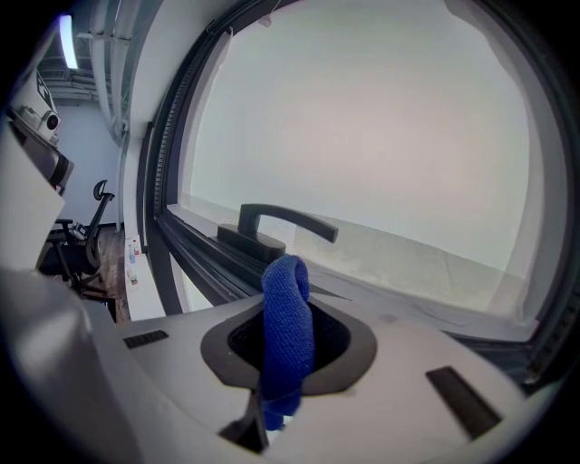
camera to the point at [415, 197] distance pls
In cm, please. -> 10 cm
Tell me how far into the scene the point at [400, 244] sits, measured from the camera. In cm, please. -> 11 cm
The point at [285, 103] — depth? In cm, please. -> 15 cm
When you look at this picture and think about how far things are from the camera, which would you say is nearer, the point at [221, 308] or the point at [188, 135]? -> the point at [221, 308]
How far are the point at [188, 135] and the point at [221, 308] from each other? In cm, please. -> 52 cm
